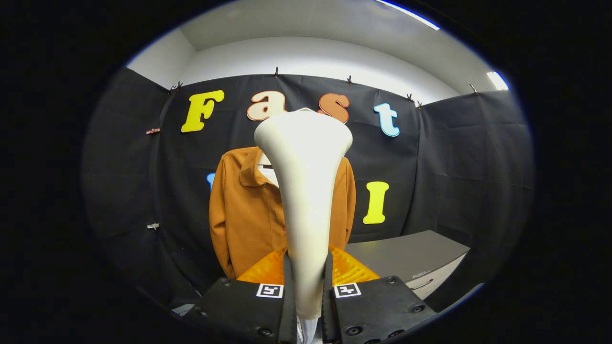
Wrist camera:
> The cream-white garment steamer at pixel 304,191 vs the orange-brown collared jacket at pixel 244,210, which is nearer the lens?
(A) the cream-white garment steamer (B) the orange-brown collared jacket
(A)
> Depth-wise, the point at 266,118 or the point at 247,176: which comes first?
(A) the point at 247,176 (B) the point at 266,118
(A)
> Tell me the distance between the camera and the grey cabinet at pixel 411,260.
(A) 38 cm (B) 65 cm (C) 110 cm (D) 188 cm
(A)
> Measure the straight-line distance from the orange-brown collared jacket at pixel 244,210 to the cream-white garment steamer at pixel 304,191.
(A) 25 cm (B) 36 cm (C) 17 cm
(B)
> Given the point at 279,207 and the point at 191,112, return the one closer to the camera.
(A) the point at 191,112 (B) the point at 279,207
(B)
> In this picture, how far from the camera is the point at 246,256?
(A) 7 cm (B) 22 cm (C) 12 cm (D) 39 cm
(D)
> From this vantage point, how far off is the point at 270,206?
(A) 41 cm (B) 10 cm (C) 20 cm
(A)
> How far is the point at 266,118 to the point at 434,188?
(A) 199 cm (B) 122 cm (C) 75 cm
(B)
